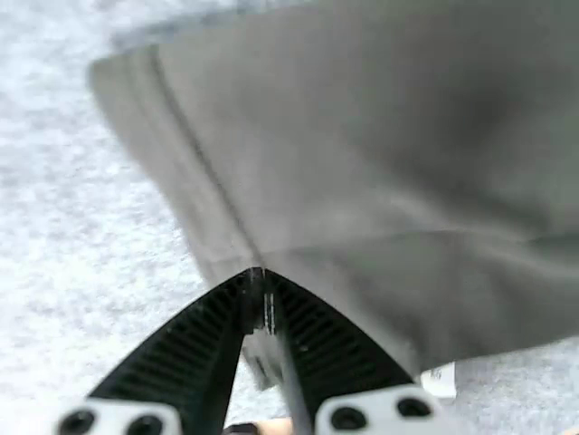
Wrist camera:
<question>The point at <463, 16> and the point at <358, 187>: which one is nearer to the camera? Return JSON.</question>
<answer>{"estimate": "point at <463, 16>"}</answer>
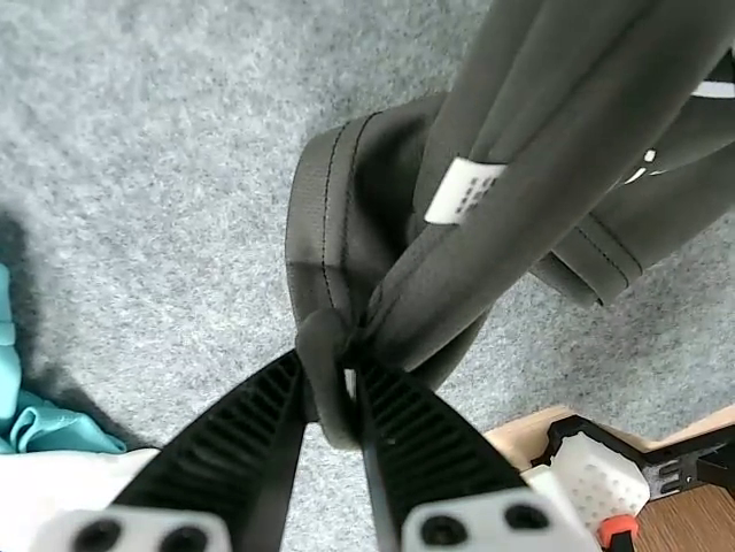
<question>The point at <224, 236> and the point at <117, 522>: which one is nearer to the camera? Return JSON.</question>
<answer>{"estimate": "point at <117, 522>"}</answer>
